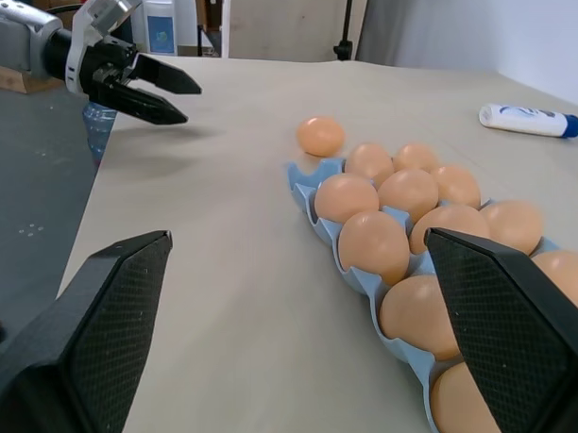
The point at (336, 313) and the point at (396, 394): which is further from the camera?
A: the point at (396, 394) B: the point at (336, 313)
B
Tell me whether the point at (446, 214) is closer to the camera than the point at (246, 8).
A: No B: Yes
B
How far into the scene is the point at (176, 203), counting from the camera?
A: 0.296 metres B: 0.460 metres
A
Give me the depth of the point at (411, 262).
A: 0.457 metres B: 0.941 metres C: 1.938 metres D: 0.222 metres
D
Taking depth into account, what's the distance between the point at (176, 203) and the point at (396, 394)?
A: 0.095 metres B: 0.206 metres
B
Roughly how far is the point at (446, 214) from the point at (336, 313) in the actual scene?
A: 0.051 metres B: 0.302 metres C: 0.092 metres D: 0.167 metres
C
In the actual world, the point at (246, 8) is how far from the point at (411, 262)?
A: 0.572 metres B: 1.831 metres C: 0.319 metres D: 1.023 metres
D
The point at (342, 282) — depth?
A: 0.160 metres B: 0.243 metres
B
